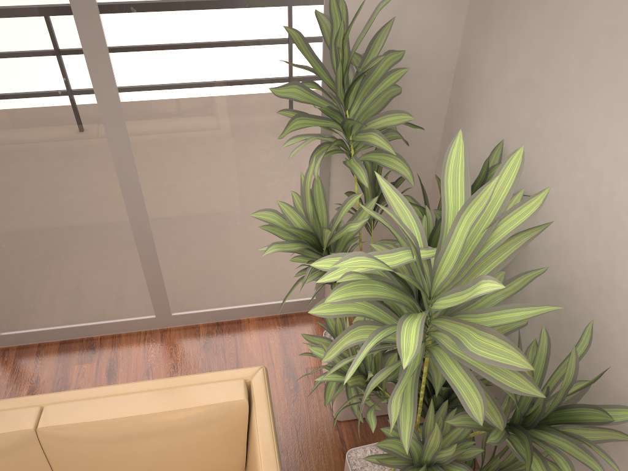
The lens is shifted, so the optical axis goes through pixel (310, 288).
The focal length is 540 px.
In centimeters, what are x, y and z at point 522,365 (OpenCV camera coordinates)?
(43, 16, 111)

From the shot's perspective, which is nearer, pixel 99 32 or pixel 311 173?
pixel 311 173

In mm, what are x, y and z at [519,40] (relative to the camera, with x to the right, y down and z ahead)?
(790, -934, 2045)

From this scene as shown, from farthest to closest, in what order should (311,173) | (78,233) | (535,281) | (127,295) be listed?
(127,295) → (78,233) → (535,281) → (311,173)

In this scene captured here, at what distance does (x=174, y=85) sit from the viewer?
242cm

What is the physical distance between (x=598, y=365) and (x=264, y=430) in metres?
1.21

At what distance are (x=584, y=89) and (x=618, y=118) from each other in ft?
0.62

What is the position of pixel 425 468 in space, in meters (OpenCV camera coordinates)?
(0.36, 0.57, 1.71)

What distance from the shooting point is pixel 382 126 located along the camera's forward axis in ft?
6.61

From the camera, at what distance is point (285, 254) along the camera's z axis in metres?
3.23

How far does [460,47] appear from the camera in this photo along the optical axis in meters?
2.52

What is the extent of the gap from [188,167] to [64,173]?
0.59m

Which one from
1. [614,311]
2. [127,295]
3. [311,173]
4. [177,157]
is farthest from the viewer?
[127,295]

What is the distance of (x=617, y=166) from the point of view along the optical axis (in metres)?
1.61

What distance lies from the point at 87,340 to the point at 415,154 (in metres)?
2.29

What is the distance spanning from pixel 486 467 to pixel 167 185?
201 cm

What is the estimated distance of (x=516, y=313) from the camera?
1251mm

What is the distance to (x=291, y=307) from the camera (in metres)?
3.55

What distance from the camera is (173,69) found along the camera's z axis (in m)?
2.37

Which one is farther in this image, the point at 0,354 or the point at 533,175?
the point at 0,354

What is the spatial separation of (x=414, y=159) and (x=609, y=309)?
149 cm

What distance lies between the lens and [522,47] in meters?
2.03

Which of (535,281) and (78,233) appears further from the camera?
(78,233)
